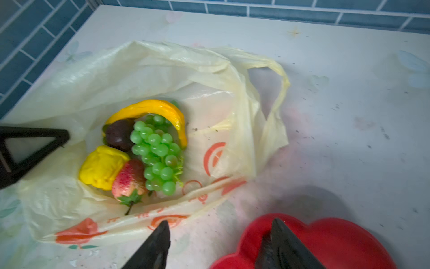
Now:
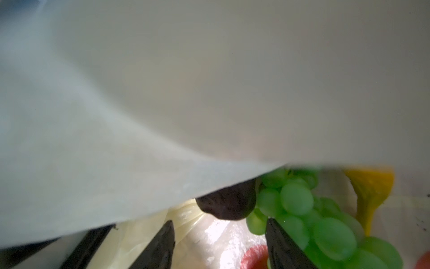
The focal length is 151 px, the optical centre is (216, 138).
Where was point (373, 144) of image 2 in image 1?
[188, 113]
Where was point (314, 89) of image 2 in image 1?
[170, 95]
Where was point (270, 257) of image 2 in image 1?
on the gripper
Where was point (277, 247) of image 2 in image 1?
on the gripper
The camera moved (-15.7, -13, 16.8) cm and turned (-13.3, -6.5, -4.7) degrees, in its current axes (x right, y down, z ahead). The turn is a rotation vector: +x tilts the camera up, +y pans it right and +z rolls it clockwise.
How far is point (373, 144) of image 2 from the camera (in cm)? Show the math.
Same point in image 1: (188, 113)
Lens distortion: small
Without the rotation = (188, 113) rotated by (13.3, 6.5, 4.7) degrees = (208, 74)
Shift in x = 208 - 373 = -165 px
Pixels from centre = 208 - 216 = -8 px
Depth = (focal length * move right - pixels from centre * move ahead) / shift = (151 * (-15.7) - (-8) * 16.8) / (-165) = (-2370.7 - (-134.4)) / (-165) = -2236.3 / (-165) = 13.6 cm
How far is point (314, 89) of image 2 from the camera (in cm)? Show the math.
Same point in image 1: (170, 95)
Lens distortion: small
Without the rotation = (170, 95) rotated by (13.3, 6.5, 4.7) degrees = (190, 52)
Shift in x = 190 - 314 = -124 px
Pixels from centre = 190 - 216 = -26 px
Depth = (focal length * move right - pixels from centre * move ahead) / shift = (151 * (-15.7) - (-26) * 16.8) / (-124) = (-2370.7 - (-436.8)) / (-124) = -1933.9 / (-124) = 15.6 cm
